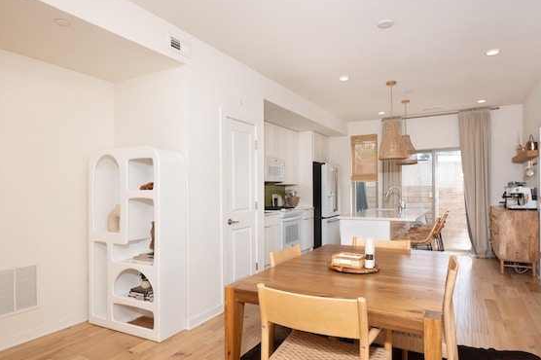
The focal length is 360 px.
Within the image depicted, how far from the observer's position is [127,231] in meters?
3.08

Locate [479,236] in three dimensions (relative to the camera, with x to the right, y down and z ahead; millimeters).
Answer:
(3653, 999, 6397)

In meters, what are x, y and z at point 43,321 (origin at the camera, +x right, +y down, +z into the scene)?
(-1.95, 1.21, 3.03)

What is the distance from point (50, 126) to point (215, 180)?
5.06 ft

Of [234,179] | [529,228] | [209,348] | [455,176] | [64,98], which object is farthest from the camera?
[455,176]

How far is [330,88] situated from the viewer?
5107 millimetres

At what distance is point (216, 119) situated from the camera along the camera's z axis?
360cm

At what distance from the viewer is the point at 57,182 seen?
321 centimetres

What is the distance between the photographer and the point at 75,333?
3059 mm

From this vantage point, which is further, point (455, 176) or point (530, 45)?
point (455, 176)

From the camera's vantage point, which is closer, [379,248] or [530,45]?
[379,248]

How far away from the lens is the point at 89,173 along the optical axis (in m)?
3.33

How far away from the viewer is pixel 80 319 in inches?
130

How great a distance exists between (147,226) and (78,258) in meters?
0.74

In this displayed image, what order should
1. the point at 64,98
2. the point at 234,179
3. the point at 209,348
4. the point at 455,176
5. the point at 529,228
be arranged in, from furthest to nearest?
1. the point at 455,176
2. the point at 529,228
3. the point at 234,179
4. the point at 64,98
5. the point at 209,348

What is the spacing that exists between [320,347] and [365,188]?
20.2 ft

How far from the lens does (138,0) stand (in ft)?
8.84

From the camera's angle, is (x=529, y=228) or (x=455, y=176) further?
(x=455, y=176)

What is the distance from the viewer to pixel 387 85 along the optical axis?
16.4ft

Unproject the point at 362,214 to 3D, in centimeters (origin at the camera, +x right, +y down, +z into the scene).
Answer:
(137, 52, 539)

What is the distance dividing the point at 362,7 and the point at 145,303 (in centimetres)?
296

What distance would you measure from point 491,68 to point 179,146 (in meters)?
3.79

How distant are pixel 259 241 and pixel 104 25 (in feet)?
8.82
